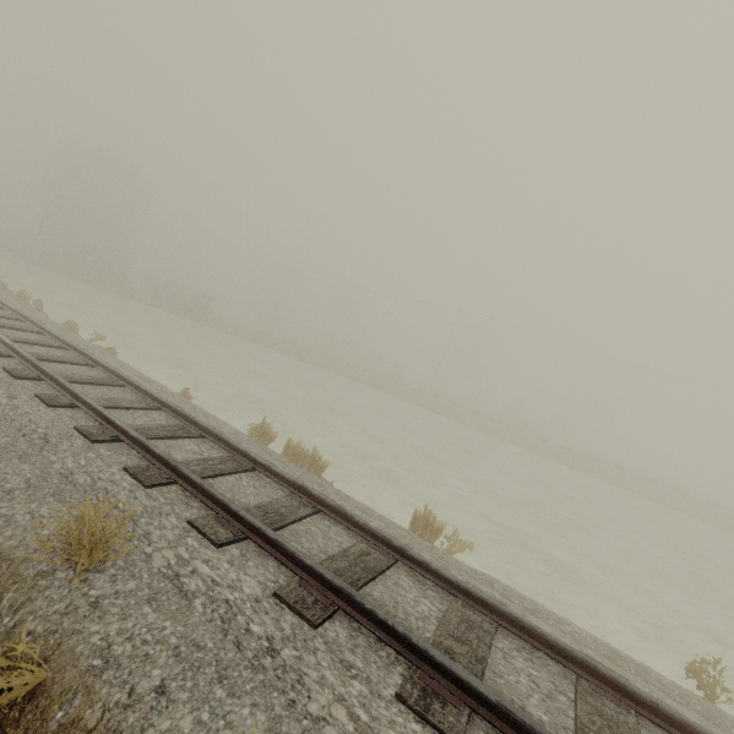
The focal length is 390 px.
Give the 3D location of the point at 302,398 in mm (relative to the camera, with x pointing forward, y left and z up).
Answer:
(21951, 3666, -1844)

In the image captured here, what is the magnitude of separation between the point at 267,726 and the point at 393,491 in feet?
31.5

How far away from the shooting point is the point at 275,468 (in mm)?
6472

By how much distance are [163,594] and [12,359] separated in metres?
7.21

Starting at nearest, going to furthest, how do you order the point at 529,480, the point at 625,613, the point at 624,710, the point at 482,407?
the point at 624,710 < the point at 625,613 < the point at 529,480 < the point at 482,407

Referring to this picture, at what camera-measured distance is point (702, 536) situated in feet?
73.7

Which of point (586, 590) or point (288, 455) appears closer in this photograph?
point (288, 455)

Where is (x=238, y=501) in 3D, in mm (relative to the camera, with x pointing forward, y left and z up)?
(5437, 1805, -1900)

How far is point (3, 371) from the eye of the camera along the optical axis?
23.1 ft

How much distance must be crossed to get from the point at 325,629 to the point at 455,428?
1129 inches

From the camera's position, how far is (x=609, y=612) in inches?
363

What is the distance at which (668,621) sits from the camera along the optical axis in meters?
9.84

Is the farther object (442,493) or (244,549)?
(442,493)

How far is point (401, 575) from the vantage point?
199 inches

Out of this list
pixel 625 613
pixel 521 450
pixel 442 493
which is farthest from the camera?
pixel 521 450

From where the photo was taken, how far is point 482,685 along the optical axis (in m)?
3.34

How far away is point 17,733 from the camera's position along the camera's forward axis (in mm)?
2625

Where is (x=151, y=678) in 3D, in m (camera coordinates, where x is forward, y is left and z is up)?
(2.82, 1.58, -2.29)

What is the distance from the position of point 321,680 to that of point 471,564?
688 centimetres

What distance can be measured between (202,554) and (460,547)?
499 centimetres

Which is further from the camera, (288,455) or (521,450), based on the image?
(521,450)
